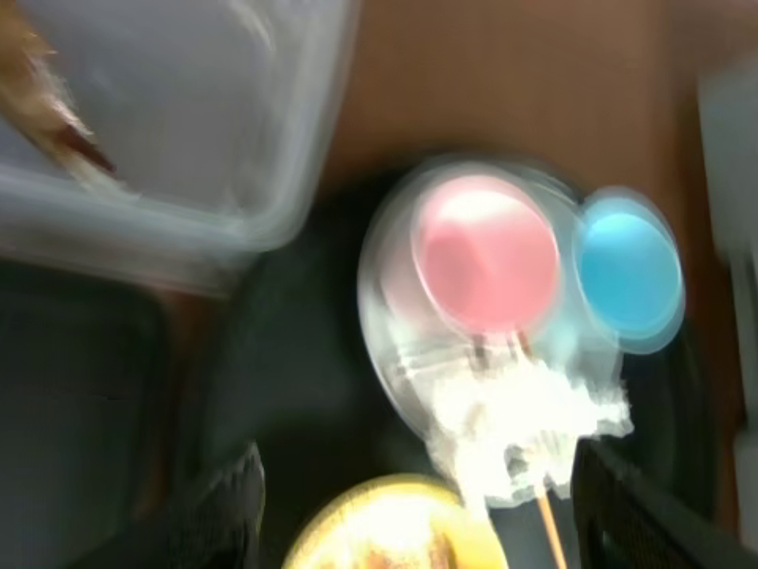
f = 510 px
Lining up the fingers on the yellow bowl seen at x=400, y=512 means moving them 1.1 centimetres left and 16.3 centimetres down.
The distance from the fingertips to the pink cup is 17.8 centimetres.
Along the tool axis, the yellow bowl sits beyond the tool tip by 12.6 centimetres.
